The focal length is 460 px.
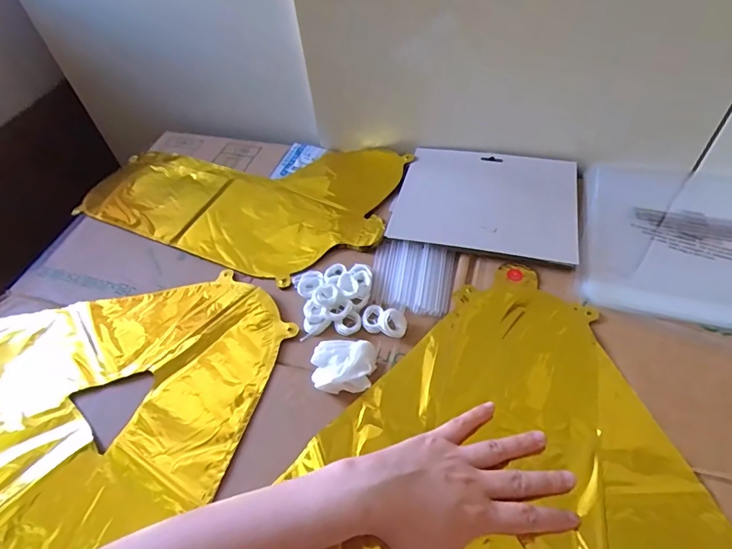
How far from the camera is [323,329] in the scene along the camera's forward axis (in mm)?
439

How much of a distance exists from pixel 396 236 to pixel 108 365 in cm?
31.6

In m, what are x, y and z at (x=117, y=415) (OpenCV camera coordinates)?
(-0.219, 0.125, 0.396)

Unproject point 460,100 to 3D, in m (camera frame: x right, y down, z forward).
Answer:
(0.129, -0.240, 0.631)

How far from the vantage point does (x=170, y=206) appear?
1.912ft

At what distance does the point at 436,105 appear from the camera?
631 mm

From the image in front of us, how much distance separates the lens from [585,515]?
327 mm

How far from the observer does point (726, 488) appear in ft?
1.10

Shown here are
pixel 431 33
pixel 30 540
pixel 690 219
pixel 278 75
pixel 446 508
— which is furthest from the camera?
pixel 278 75

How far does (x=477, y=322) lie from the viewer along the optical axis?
43.1cm

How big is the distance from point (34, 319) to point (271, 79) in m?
1.14

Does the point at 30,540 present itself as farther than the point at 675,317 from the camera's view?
No

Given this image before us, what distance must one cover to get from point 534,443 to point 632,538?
0.08 m

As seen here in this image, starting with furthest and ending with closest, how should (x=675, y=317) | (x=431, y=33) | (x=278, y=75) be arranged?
(x=278, y=75)
(x=431, y=33)
(x=675, y=317)

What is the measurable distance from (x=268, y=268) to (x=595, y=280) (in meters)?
0.33

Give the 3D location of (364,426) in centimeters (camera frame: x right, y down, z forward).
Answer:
(-0.2, 12.6, 37.9)

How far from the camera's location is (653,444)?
35.4 cm

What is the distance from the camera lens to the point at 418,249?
1.609 ft

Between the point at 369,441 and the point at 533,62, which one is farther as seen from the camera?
the point at 533,62

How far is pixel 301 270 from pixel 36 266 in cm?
33.5

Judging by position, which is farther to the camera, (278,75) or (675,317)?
(278,75)

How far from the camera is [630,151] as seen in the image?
0.63 metres

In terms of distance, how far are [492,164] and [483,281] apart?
0.585ft
